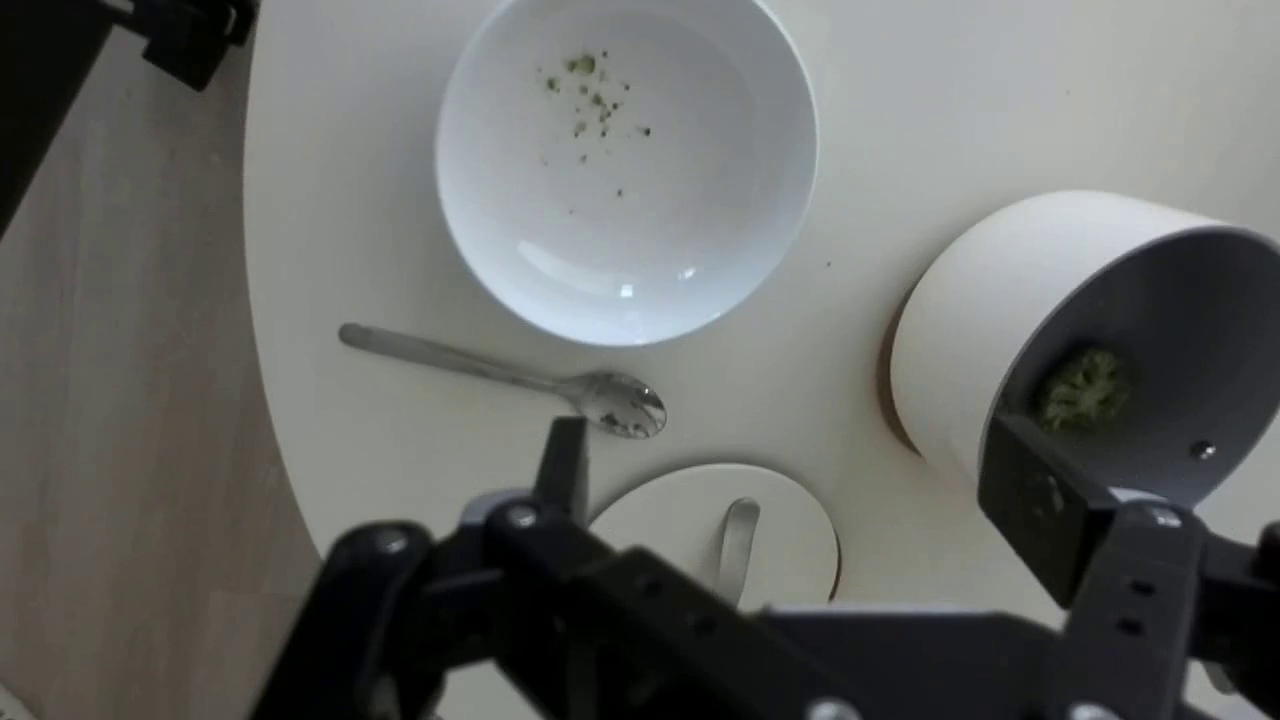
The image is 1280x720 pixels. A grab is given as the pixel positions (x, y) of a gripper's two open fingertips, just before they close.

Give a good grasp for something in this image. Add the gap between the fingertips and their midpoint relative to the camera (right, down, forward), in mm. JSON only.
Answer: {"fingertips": [[591, 436], [634, 360]], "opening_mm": 56, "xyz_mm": [-20, 23, 443]}

